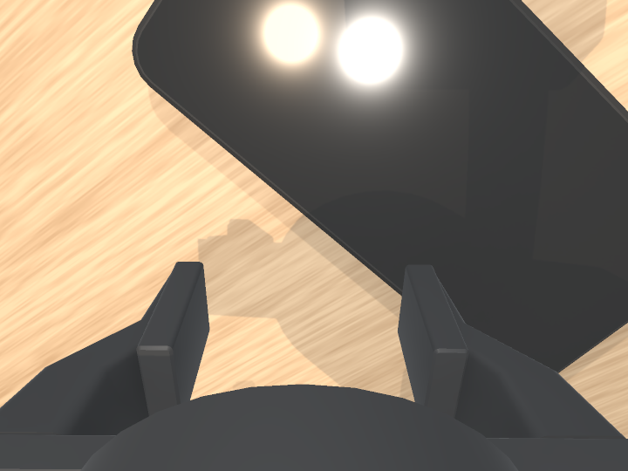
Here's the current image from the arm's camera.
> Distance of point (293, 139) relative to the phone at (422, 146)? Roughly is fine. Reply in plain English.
Point (293, 139) lies at a distance from the phone at (422, 146) of about 3 cm.
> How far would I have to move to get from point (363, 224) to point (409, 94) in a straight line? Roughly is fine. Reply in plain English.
The segment joining point (363, 224) and point (409, 94) has a length of 3 cm.
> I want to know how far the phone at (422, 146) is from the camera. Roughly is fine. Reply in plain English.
The phone at (422, 146) is at a depth of 12 cm.
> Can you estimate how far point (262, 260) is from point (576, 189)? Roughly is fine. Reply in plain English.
The straight-line distance between point (576, 189) and point (262, 260) is 8 cm.
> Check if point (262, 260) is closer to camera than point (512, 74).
No
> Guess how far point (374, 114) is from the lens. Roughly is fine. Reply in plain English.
Point (374, 114) is at a depth of 12 cm.
